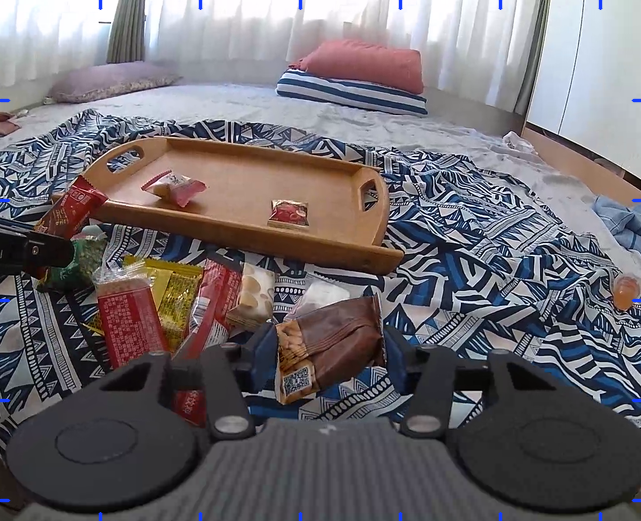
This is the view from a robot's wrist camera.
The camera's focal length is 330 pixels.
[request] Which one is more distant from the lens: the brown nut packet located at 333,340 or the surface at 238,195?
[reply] surface at 238,195
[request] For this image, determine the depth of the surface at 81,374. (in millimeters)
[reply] 149
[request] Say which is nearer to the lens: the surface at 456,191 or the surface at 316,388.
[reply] surface at 316,388
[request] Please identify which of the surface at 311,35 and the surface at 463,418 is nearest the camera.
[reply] surface at 463,418
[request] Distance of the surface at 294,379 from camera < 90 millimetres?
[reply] no
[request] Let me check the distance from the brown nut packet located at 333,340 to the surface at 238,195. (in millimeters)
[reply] 277
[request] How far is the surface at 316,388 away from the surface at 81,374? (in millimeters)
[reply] 144
